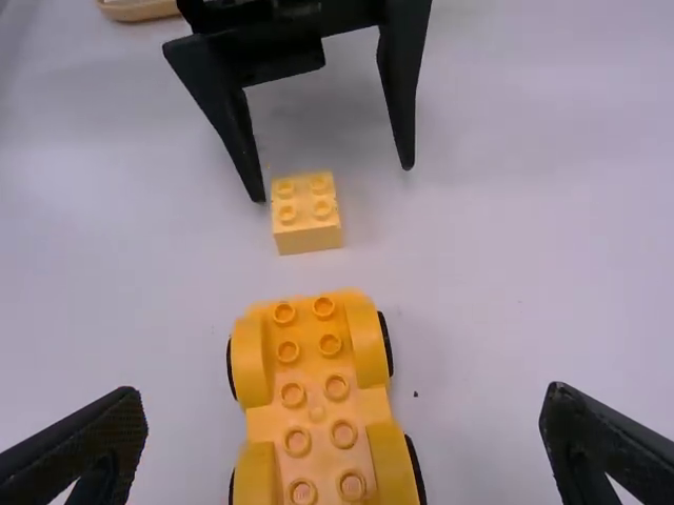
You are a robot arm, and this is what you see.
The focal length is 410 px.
Q1. From this view, does the yellow block at column 305, row 210 appear narrower than 2 centimetres? Write 1 for yes and 0 for no.
A1. 0

Q2. Assuming the wheel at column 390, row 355 stays put, should the yellow block at column 305, row 210 be carried down or up in the picture to reach it?
A2. down

